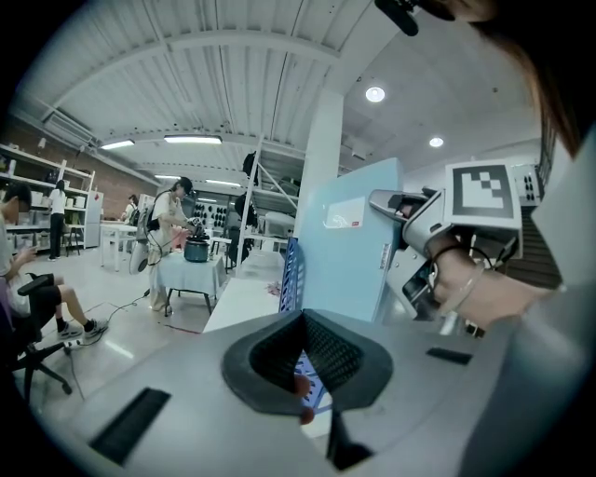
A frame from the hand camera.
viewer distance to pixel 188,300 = 167 cm
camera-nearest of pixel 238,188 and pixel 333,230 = pixel 333,230
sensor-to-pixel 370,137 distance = 483 cm
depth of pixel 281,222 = 133 cm
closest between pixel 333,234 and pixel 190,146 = pixel 333,234
